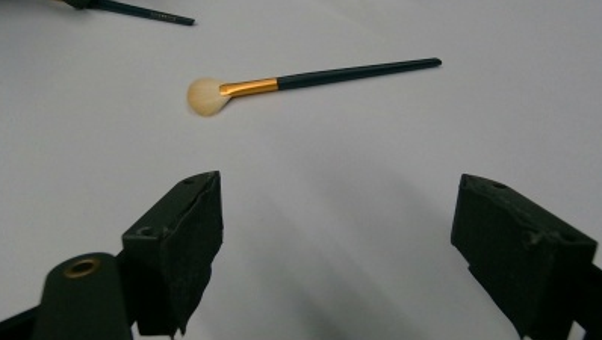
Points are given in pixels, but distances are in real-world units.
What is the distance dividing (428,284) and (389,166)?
6.1 centimetres

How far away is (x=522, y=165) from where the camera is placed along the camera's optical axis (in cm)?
16.6

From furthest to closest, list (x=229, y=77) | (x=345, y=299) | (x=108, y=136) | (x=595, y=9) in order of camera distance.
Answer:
1. (x=595, y=9)
2. (x=229, y=77)
3. (x=108, y=136)
4. (x=345, y=299)

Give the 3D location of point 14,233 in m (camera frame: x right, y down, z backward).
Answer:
(-0.139, 0.031, -0.159)

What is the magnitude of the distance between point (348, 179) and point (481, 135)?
3.13 inches

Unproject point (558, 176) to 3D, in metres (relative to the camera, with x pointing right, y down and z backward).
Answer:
(0.129, 0.003, -0.161)

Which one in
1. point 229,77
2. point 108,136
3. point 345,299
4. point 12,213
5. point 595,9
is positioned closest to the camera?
point 345,299

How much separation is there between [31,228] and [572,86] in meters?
0.311

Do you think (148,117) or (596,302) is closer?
(596,302)

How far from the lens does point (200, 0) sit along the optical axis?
0.927 ft

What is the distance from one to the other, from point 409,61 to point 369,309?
0.518ft

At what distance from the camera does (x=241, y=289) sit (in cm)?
13.8

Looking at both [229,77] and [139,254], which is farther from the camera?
[229,77]

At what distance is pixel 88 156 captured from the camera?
185mm

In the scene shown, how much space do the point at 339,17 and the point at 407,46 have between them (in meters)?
0.061

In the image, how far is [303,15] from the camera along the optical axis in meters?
0.259

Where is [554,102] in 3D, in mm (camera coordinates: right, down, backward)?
(150, -40, -191)

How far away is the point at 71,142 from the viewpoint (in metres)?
0.192

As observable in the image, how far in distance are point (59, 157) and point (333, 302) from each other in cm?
17.0

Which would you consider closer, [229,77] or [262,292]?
[262,292]

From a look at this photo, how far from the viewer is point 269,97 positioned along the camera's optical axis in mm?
205

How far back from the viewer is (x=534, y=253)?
69 mm

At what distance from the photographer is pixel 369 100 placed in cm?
19.8
